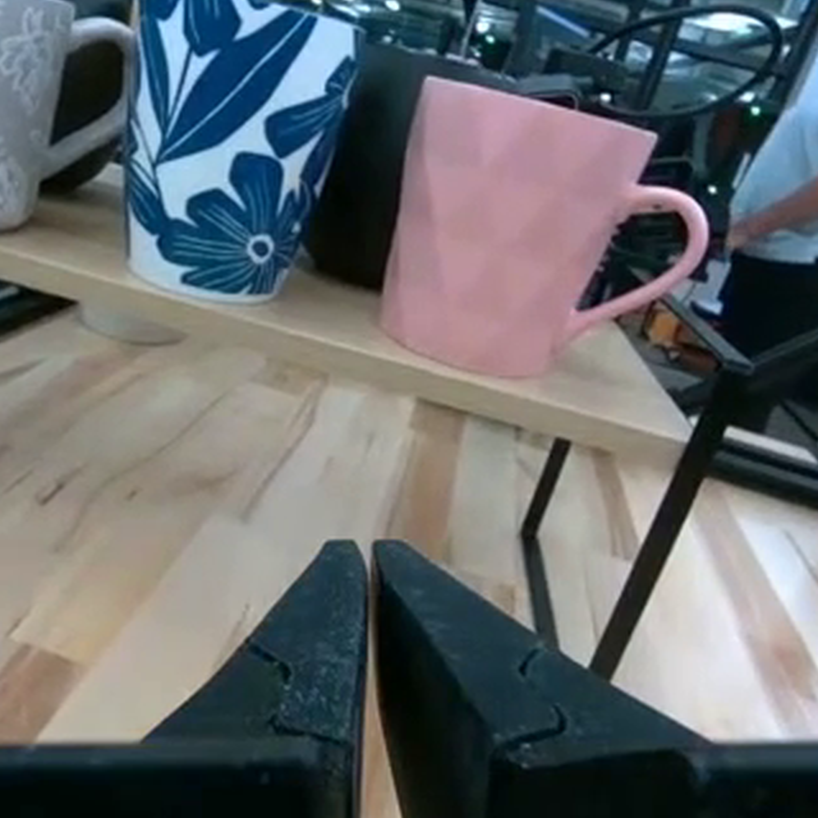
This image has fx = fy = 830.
Query: i need the depth for the black mug @ column 354, row 218
I need it in inches.
Result: 15.8
Query: How far is the pink mug @ column 525, row 192 located from the black mug @ column 354, row 218 in inches?
Result: 4.8
Query: Wider than 3 inches? I mean the pink mug @ column 525, row 192.
Result: yes
Query: Guess how far the pink mug @ column 525, row 192 is from the lens. I need it in inches.
Result: 11.4
